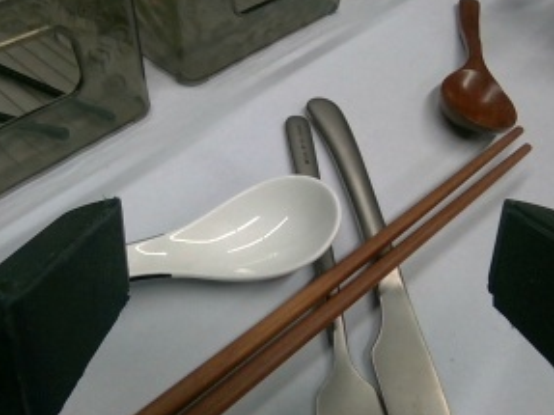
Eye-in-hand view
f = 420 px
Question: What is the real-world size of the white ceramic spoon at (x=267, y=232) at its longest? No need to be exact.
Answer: Approximately 7 centimeters.

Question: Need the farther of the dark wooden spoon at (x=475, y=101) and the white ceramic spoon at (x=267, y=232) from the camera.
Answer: My answer is the dark wooden spoon.

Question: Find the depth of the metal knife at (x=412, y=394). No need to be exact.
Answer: It's roughly 14 centimeters from the lens.

